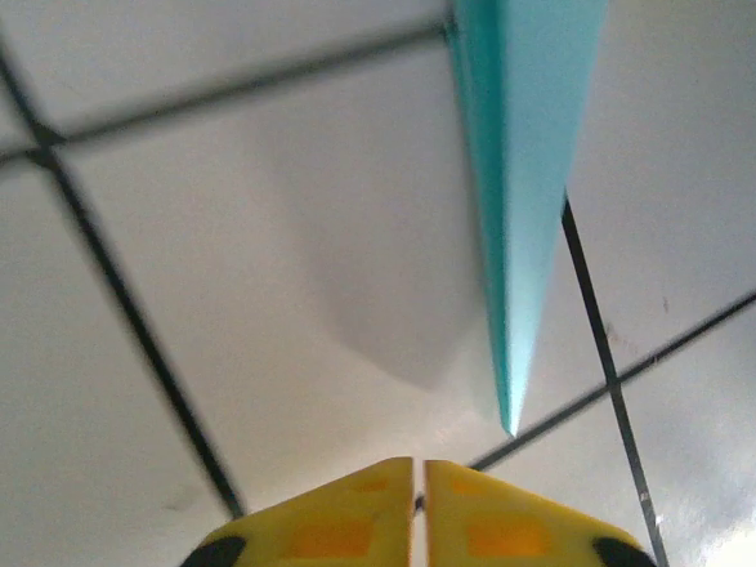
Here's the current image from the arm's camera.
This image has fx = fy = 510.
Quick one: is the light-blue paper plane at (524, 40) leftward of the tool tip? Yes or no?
No
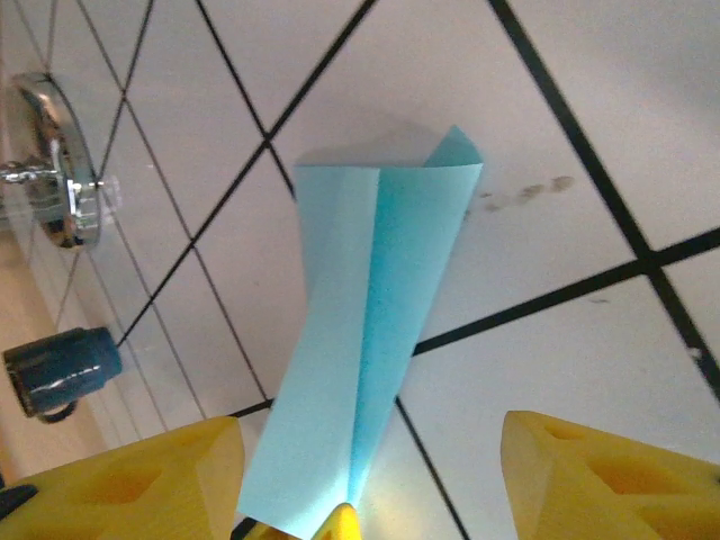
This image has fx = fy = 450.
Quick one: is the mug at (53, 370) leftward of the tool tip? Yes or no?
Yes
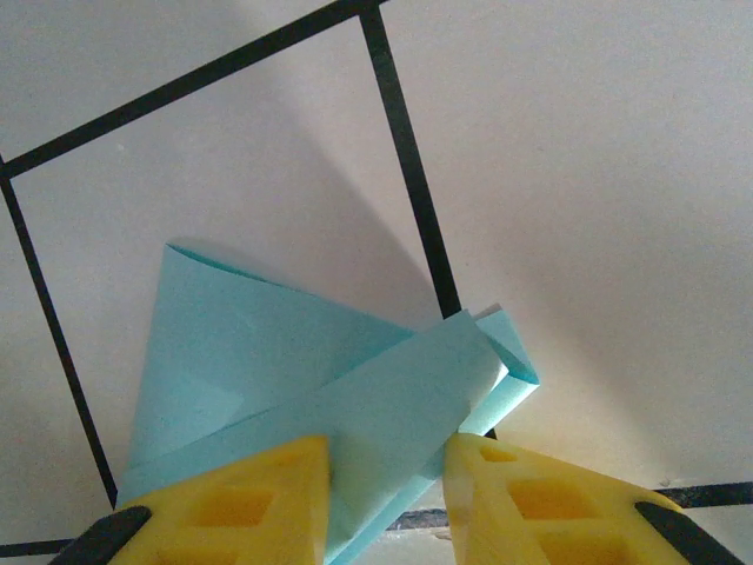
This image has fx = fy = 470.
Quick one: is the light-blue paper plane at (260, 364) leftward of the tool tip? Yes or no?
Yes
